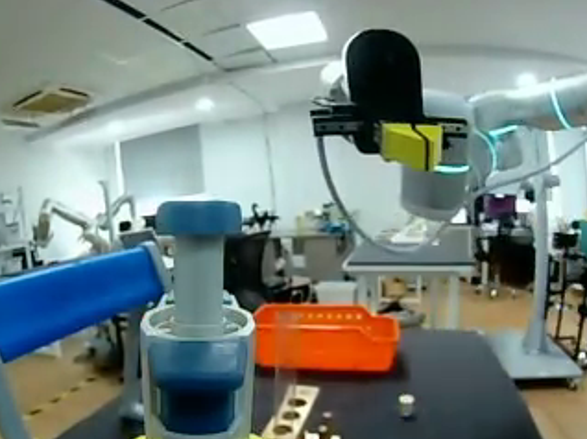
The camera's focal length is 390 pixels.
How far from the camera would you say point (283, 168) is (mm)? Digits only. 5665
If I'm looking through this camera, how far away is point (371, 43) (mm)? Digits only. 311
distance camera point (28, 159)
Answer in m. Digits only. 4.670
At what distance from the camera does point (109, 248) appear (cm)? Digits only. 279.4
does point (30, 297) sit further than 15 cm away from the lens yes
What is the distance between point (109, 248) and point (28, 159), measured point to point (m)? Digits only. 3.193
